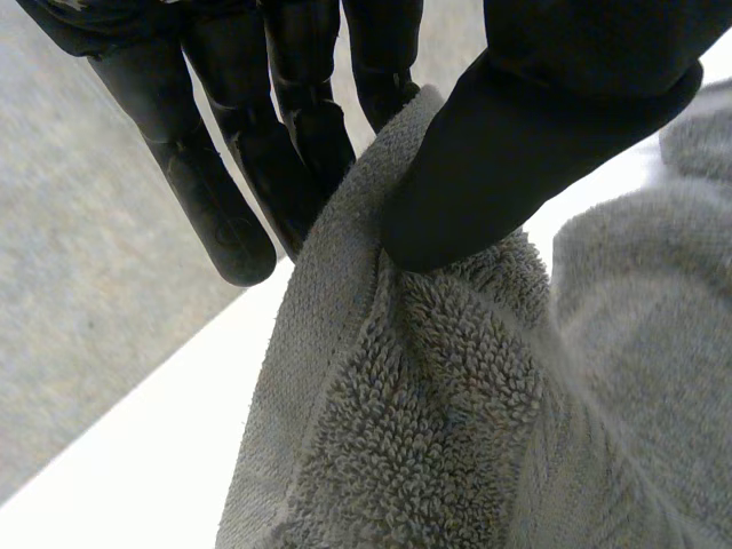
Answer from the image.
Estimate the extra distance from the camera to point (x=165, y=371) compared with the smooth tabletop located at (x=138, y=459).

14.6 cm.

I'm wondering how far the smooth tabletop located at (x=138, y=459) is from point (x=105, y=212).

30.3 cm.

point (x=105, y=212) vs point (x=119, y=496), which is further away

Point (x=105, y=212).

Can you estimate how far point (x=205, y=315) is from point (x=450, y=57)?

61.1 cm.

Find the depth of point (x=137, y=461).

43.9 cm.

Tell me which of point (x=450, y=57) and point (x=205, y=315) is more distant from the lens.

Point (x=450, y=57).

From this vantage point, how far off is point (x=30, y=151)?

51.0 cm.

